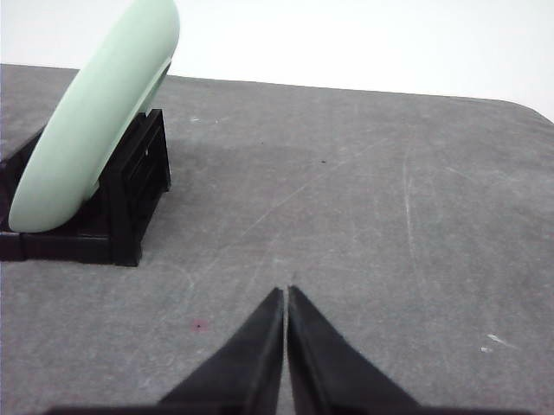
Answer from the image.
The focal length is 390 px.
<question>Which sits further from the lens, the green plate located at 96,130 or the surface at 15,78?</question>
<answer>The surface at 15,78</answer>
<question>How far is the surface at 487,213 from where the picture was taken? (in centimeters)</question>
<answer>38.1 centimeters</answer>
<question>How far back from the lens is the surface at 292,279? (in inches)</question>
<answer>11.4 inches</answer>
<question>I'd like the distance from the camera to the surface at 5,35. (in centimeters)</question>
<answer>65.2 centimeters</answer>
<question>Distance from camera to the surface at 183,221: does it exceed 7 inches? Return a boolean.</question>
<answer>True</answer>
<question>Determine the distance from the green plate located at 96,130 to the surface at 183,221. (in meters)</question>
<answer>0.138 meters</answer>
